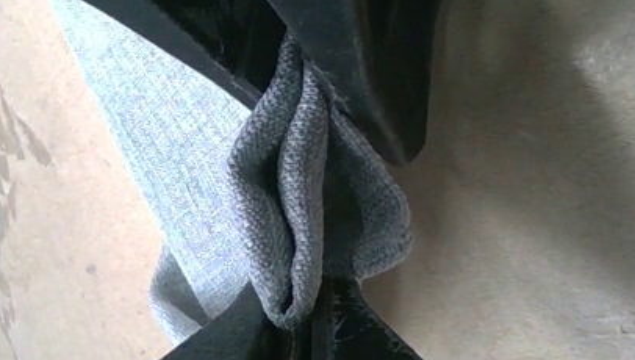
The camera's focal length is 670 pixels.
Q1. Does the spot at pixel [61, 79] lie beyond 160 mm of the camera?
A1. Yes

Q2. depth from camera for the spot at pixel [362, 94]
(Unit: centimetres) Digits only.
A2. 10.8

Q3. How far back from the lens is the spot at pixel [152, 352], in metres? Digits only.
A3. 0.296

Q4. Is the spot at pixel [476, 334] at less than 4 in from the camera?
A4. No

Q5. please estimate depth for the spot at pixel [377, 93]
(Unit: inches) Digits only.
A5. 4.3

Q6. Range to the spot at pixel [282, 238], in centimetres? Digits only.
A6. 10.8

